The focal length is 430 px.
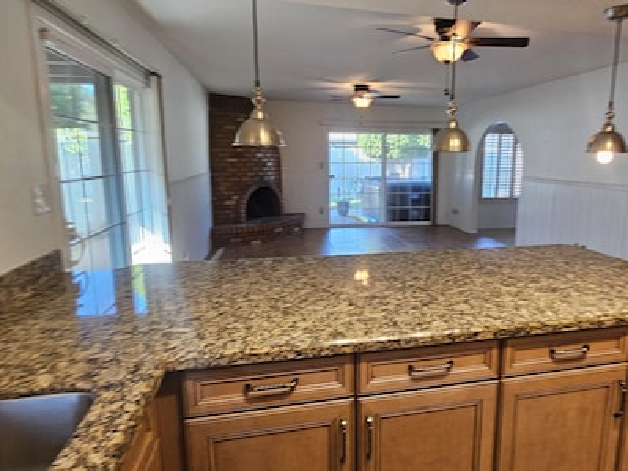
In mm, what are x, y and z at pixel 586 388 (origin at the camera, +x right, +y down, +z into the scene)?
(948, 531, 1402)

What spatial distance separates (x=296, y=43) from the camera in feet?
12.4

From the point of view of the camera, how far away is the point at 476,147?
7203mm

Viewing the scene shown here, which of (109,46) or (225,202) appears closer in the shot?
(109,46)

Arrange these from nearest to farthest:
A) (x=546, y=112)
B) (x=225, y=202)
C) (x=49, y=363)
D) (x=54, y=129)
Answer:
1. (x=49, y=363)
2. (x=54, y=129)
3. (x=546, y=112)
4. (x=225, y=202)

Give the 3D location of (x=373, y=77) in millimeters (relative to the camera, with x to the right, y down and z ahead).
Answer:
(753, -1935, 5271)

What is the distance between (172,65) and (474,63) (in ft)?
9.82

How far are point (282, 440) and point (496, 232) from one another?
24.3ft

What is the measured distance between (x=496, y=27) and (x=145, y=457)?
3.34m

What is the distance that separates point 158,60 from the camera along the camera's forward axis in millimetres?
3726

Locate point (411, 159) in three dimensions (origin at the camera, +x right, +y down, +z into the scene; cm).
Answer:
(198, -151, 848)

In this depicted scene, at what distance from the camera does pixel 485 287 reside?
1646 mm

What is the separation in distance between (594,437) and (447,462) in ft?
1.84

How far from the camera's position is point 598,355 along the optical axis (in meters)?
1.39

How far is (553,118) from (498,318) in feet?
16.0

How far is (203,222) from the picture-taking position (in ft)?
20.2

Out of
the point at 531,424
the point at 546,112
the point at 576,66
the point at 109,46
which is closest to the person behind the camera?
the point at 531,424

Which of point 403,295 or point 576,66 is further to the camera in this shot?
point 576,66

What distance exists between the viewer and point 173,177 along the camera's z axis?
423cm

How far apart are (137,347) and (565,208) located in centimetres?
525

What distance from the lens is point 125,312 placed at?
1532 mm

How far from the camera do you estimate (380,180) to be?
8.45m
